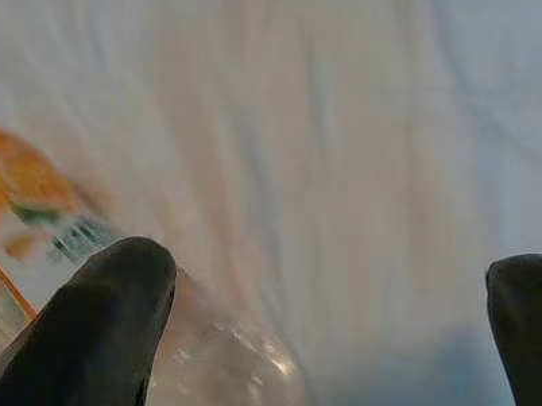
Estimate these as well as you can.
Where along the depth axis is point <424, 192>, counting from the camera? 22.1 cm
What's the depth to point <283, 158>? 24.1 cm
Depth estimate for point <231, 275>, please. 22.1 cm
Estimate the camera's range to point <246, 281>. 21.9 cm
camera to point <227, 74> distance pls 26.7 cm
